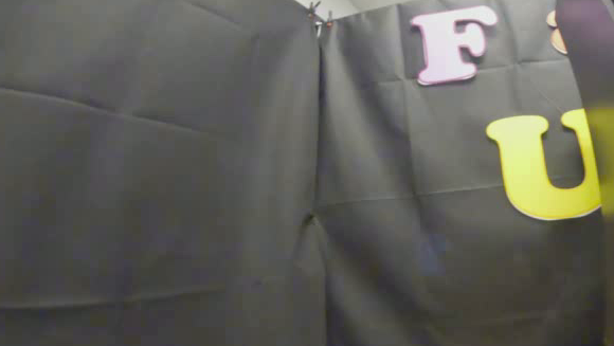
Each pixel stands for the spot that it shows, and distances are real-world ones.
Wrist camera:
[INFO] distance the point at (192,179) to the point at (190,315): 33 cm
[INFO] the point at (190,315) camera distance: 63 cm
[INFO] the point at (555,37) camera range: 78 cm
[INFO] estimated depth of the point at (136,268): 58 cm
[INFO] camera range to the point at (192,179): 74 cm
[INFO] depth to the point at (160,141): 69 cm
